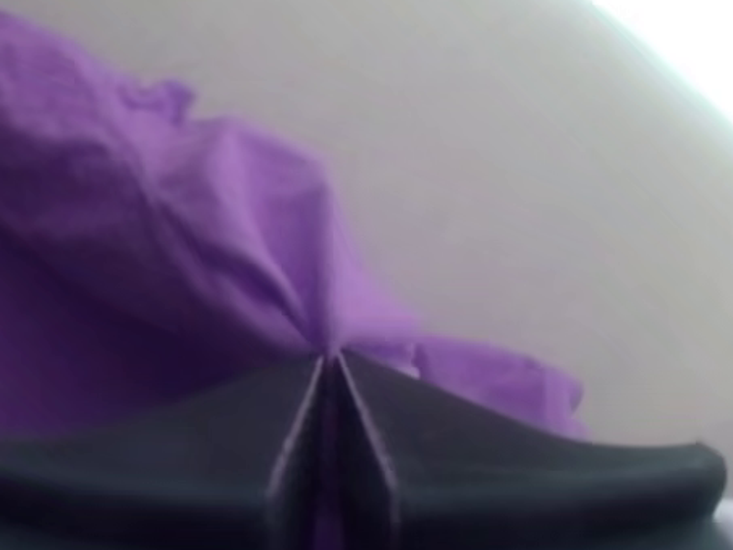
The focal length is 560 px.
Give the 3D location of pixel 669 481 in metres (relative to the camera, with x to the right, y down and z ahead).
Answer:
(0.025, 0.018, 0.040)

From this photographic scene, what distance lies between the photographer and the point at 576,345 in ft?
0.800

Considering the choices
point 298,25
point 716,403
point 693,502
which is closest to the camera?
point 693,502

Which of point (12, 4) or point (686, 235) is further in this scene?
point (12, 4)

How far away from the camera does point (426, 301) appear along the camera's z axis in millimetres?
251

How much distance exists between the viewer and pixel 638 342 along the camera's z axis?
0.794ft

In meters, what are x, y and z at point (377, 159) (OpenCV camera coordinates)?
(0.006, -0.055, 0.263)

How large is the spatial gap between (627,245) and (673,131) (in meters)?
0.071

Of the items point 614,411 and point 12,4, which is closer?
point 614,411

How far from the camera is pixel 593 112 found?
0.261 metres

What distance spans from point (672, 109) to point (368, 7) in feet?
0.580

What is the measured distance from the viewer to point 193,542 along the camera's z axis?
1.51 inches

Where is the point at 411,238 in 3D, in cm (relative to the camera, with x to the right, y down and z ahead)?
(2.1, -1.7, 25.6)

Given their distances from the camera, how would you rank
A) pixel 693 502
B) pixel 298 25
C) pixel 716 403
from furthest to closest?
pixel 298 25 > pixel 716 403 > pixel 693 502

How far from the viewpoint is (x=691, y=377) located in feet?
0.778

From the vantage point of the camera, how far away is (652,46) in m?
0.265

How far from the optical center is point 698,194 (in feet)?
0.824

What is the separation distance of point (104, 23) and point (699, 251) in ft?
1.190

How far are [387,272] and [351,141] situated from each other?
6.7cm

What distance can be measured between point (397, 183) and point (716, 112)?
188 millimetres

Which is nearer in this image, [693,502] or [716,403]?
[693,502]

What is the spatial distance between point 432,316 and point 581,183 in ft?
0.322

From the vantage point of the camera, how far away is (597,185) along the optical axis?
0.255 m
